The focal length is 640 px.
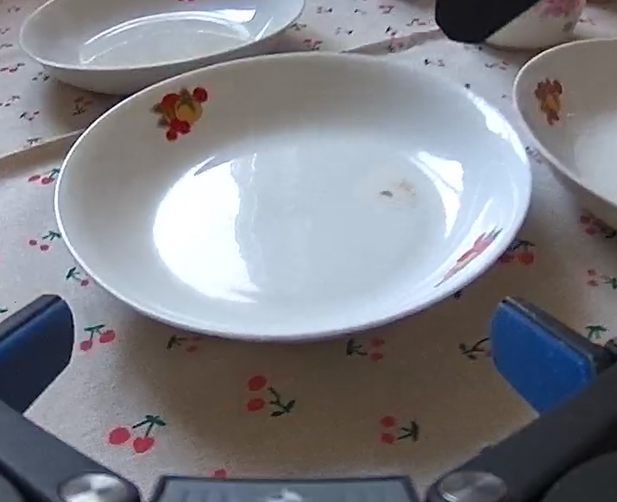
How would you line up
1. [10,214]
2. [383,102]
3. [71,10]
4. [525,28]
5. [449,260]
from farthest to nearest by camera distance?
[71,10]
[525,28]
[383,102]
[10,214]
[449,260]

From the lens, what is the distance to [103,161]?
25.0 cm

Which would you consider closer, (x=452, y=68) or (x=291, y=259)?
(x=291, y=259)

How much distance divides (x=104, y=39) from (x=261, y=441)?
319mm

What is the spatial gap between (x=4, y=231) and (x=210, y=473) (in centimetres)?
14.6

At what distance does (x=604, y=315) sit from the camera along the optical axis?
20.8 centimetres

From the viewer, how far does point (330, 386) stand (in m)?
0.20

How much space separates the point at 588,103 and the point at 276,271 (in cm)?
18.7

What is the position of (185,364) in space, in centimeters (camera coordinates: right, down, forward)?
(-3.9, 3.7, 20.4)

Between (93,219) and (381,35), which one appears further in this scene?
(381,35)

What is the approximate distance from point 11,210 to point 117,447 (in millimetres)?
137

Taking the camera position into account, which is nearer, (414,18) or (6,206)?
(6,206)

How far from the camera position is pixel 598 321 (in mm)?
207

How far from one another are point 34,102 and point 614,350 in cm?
33.9

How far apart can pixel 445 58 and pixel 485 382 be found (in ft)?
0.77

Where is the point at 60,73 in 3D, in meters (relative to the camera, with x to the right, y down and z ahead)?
(-0.132, -0.091, 0.315)

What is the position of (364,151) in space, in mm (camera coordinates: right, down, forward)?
(26, -45, 290)

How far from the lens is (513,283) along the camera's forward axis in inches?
8.86

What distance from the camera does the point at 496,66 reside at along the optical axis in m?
0.36

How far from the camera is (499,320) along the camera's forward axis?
5.61 inches

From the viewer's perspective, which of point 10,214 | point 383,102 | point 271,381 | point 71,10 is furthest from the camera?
point 71,10

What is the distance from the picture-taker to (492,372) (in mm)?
196

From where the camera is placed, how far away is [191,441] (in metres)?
0.18
